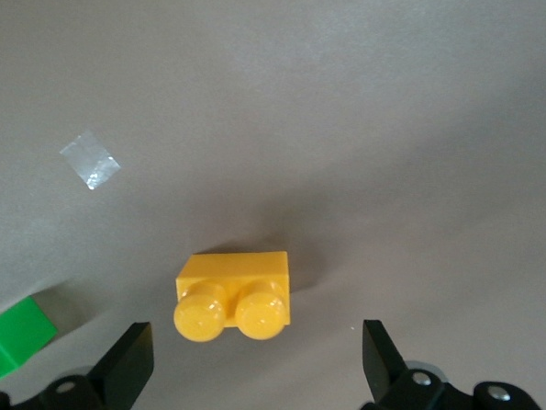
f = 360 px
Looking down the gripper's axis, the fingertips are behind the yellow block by 3.4 cm.
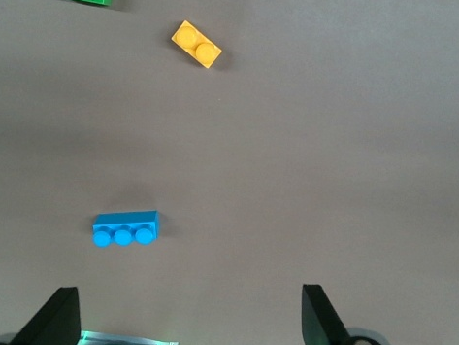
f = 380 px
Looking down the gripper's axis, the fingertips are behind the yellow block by 33.0 cm.
